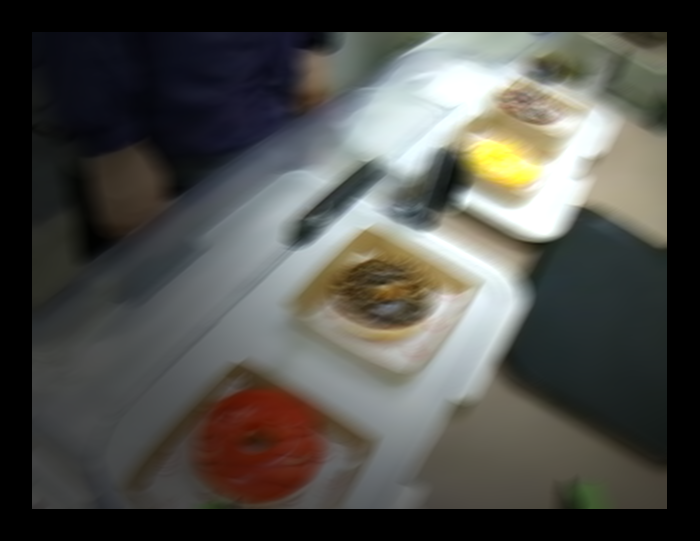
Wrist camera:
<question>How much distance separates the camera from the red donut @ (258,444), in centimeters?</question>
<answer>around 42.3cm</answer>
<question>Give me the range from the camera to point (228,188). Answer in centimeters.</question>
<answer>around 44.1cm</answer>
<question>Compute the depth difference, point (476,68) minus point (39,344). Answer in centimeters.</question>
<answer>around 37.9cm</answer>
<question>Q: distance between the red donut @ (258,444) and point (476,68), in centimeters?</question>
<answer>around 51.5cm</answer>
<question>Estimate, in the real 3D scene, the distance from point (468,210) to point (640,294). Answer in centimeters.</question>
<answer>around 24.1cm</answer>
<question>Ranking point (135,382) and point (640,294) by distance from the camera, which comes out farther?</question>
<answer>point (640,294)</answer>
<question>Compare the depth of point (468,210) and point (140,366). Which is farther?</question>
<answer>point (468,210)</answer>
